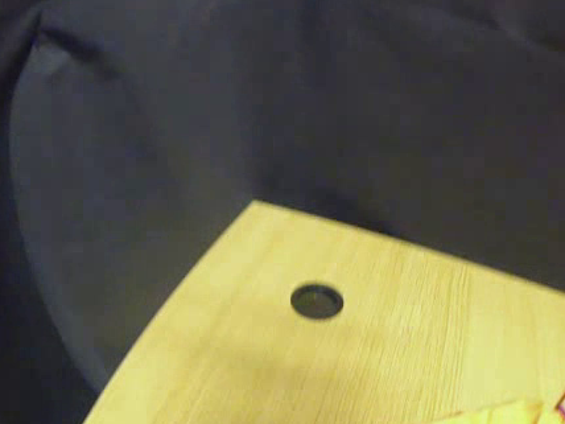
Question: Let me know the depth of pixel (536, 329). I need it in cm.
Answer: 40.9cm.

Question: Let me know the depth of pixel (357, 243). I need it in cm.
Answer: 54.0cm.

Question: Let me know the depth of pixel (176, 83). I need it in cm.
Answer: 48.7cm.

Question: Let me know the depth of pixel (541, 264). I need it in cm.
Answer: 46.1cm.

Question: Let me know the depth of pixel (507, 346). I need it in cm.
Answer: 38.6cm.

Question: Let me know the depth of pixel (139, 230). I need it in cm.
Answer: 58.3cm.

